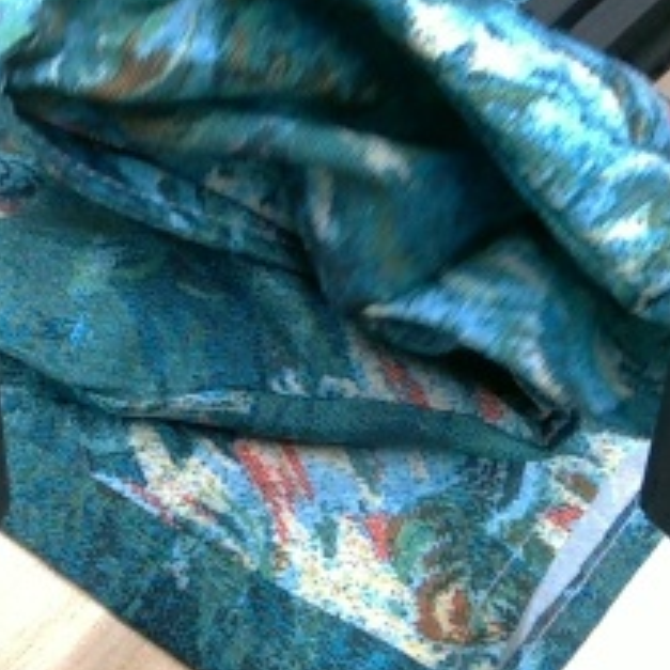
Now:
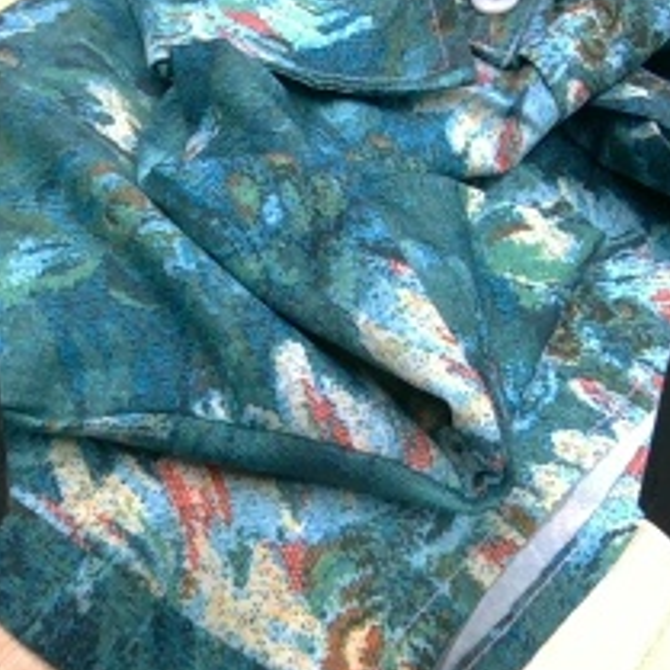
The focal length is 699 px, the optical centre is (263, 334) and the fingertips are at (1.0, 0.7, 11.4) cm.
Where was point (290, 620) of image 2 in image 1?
[380, 587]
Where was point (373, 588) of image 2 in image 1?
[453, 554]
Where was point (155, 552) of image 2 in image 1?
[244, 529]
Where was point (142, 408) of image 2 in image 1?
[223, 385]
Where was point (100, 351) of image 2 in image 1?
[178, 334]
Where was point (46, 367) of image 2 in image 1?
[128, 349]
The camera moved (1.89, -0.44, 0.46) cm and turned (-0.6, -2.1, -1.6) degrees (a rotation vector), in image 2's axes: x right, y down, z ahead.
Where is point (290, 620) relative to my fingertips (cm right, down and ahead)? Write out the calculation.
Match in image 1: (380, 587)
Lens distortion: small
With the camera's turn undone = (380, 587) rotated by (0.6, 2.1, 1.6) degrees = (399, 584)
Parallax in x = 399 - 290 = 109 px
Pixels from centre = 399 - 263 = 136 px
Depth = (focal length * move right - pixels from centre * move ahead) / parallax = (699 * 1.89 - 136 * 0.46) / 109 = (1321.11 - 62.56) / 109 = 1258.55 / 109 = 11.5 cm
Right of the camera = (x - centre x) * depth / focal length = (290 - 263) * 11.5 / 699 = 0.4 cm
Down from the camera = (y - centre y) * depth / focal length = (620 - 334) * 11.5 / 699 = 4.7 cm
From the fingertips = (right, down, depth) - fingertips = (0.4, 4.7, 11.5) - (1.0, 0.7, 11.4) = (-0.6, 4.0, 0.1) cm
Would closing now pinch that exact spot? no
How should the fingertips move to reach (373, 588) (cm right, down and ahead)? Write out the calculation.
Match in image 1: (453, 554)
Lens distortion: small
With the camera's turn undone = (453, 554) rotated by (0.6, 2.1, 1.6) degrees = (474, 554)
Parallax in x = 474 - 373 = 101 px
Pixels from centre = 474 - 263 = 211 px
Depth = (focal length * move right - pixels from centre * move ahead) / parallax = (699 * 1.89 - 211 * 0.46) / 101 = (1321.11 - 97.06) / 101 = 1224.05 / 101 = 12.1 cm
Right of the camera = (x - centre x) * depth / focal length = (373 - 263) * 12.1 / 699 = 1.9 cm
Down from the camera = (y - centre y) * depth / focal length = (588 - 334) * 12.1 / 699 = 4.4 cm
From the fingertips = (right, down, depth) - fingertips = (1.9, 4.4, 12.1) - (1.0, 0.7, 11.4) = (0.9, 3.7, 0.7) cm
Would closing now pinch that exact spot? no
